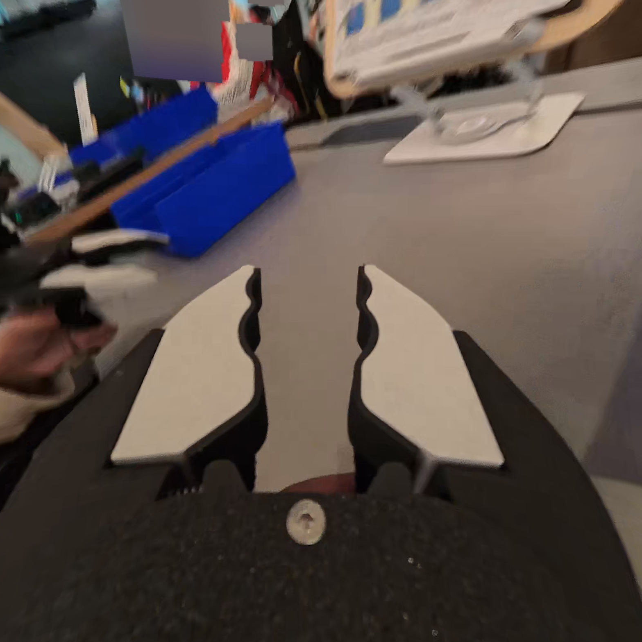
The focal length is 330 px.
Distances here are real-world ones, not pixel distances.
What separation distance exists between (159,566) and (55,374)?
41.5cm

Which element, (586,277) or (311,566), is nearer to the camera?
(311,566)

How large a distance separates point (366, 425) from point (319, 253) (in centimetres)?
33.6

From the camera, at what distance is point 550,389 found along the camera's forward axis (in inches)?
7.74

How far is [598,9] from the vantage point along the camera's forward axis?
25.4 cm

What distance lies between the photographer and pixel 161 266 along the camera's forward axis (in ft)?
1.788

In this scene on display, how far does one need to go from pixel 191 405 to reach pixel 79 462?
21 mm

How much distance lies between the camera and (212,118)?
94.2 cm

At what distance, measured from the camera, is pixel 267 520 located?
52 mm

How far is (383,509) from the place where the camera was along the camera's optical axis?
0.054 metres

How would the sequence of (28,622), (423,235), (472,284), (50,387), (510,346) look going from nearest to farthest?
(28,622), (510,346), (472,284), (423,235), (50,387)

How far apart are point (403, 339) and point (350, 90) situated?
476 millimetres

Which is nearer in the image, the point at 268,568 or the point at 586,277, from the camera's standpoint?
the point at 268,568

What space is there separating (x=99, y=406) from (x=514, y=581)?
3.08 inches

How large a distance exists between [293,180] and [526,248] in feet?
1.491

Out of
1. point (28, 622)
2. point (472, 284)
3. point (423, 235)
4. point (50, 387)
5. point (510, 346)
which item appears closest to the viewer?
point (28, 622)

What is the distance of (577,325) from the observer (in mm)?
216

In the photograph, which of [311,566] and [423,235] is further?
[423,235]

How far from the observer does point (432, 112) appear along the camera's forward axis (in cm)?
49.5

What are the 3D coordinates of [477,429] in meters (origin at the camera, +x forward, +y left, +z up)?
(0.070, -0.031, -0.021)

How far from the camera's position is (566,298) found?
0.232 meters

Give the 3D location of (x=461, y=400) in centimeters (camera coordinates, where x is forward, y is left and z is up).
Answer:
(7.6, -3.1, -1.7)

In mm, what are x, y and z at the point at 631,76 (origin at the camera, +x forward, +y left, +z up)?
(414, -402, 319)
